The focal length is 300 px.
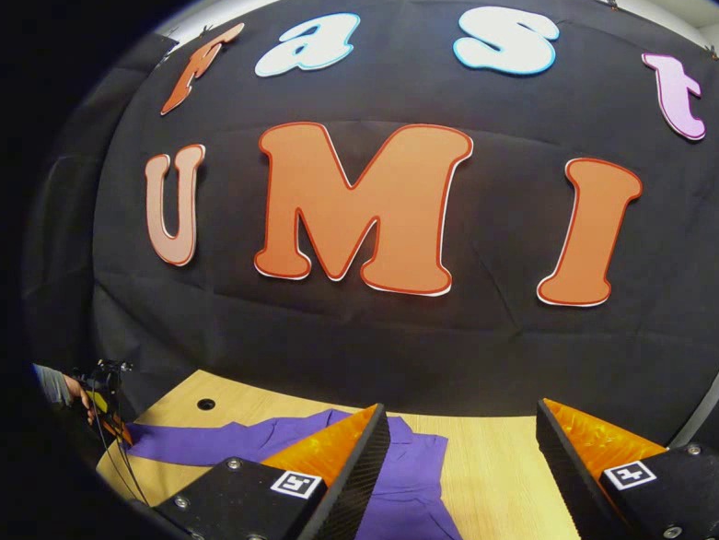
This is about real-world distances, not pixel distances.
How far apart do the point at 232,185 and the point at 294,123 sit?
0.17 metres

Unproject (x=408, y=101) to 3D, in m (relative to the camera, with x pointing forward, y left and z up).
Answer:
(0.378, -0.051, 0.291)

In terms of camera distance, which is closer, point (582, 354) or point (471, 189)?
point (471, 189)

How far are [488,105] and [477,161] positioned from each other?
10.9cm

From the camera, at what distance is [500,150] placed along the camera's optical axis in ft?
1.20

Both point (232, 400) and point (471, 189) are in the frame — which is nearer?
point (471, 189)

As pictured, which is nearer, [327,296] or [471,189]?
[471,189]

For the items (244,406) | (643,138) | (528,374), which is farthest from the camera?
(244,406)

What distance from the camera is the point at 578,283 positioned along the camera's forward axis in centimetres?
40.0

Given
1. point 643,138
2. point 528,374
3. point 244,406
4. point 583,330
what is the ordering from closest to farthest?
1. point 643,138
2. point 583,330
3. point 528,374
4. point 244,406

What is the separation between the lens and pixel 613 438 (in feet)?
0.20

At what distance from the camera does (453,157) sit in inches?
15.14

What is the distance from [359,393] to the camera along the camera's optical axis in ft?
2.05

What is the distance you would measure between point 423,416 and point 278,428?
35.1cm

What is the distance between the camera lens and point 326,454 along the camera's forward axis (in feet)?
0.32

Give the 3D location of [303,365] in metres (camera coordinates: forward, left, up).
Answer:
(0.618, 0.136, -0.231)

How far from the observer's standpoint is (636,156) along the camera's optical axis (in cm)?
29.6

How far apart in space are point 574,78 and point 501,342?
1.876 feet

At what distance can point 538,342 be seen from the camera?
46.4cm

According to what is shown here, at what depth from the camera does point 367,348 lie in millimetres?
553

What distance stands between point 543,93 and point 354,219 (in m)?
0.38

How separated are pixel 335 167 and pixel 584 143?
1.300ft

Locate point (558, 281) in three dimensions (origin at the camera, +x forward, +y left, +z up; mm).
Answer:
(409, -328, -19)
